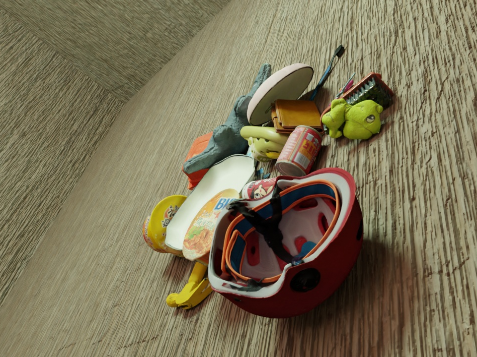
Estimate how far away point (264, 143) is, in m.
0.984
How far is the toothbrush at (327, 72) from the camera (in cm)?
109.4
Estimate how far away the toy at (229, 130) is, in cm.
114.2
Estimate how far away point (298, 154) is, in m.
0.861
